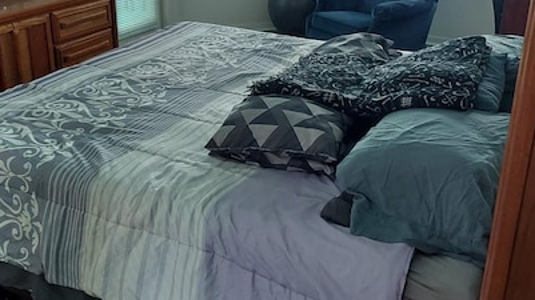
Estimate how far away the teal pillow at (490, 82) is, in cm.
167.0
